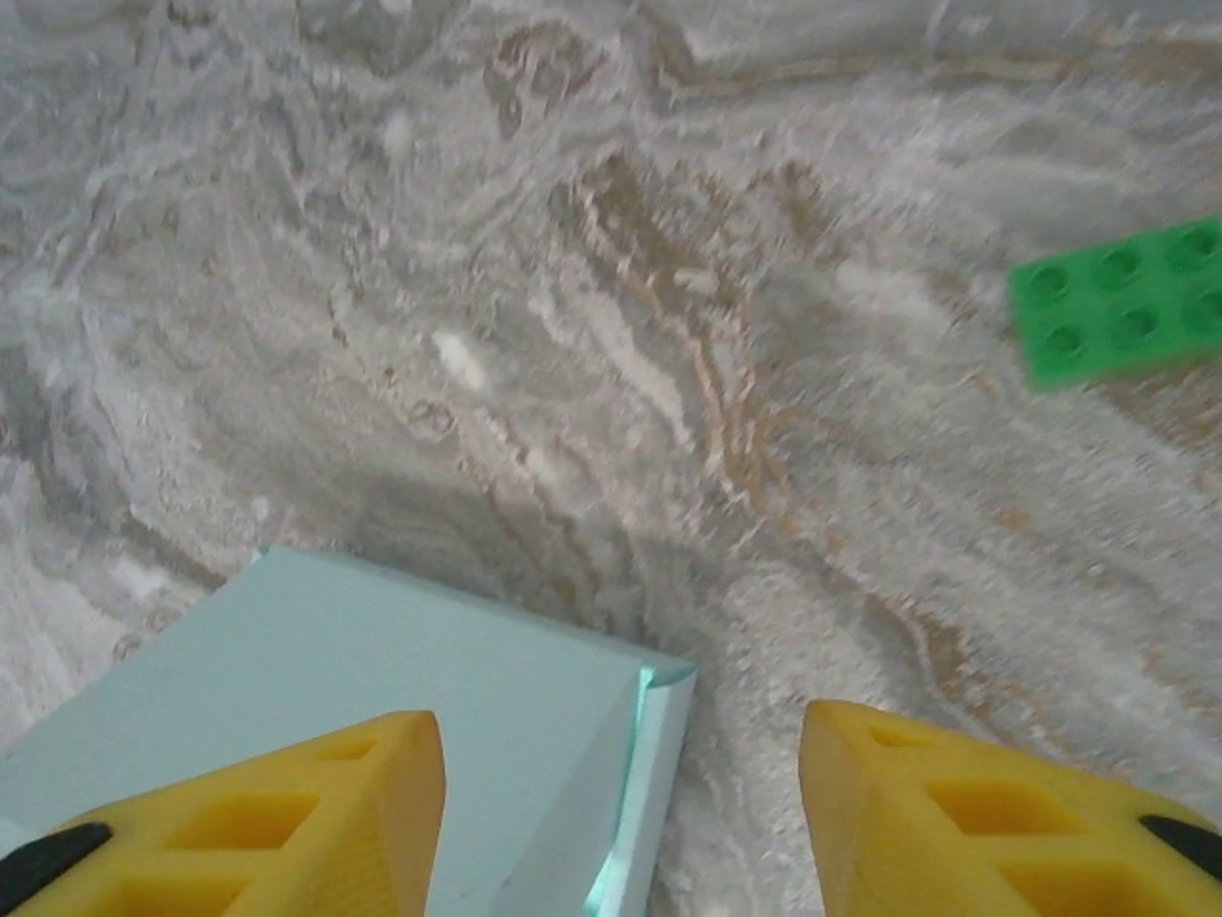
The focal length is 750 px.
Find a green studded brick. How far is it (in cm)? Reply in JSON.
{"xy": [1131, 304], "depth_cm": 18.4}
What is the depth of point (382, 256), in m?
0.313
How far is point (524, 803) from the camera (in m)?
0.169
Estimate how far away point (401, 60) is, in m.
0.325
